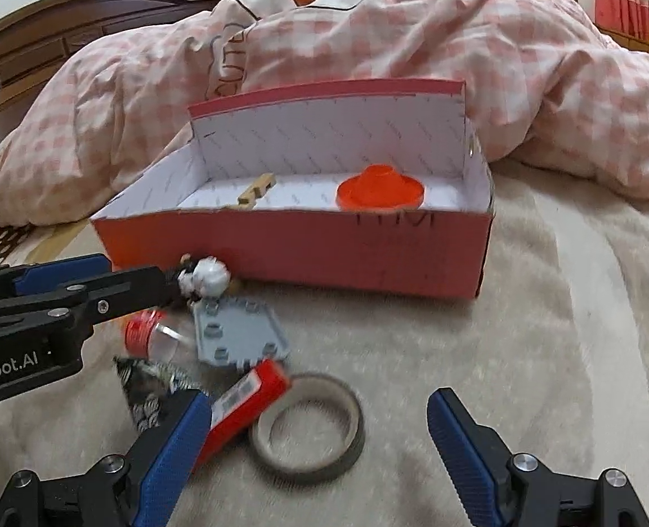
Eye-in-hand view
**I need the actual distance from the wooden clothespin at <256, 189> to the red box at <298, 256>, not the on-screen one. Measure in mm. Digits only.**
138

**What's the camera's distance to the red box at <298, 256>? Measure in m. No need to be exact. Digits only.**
0.19

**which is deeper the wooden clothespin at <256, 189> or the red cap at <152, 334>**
wooden clothespin

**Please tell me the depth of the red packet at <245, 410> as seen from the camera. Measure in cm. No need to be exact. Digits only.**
13

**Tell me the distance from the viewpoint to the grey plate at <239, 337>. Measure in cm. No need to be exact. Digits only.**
16

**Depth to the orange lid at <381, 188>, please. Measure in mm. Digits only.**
255

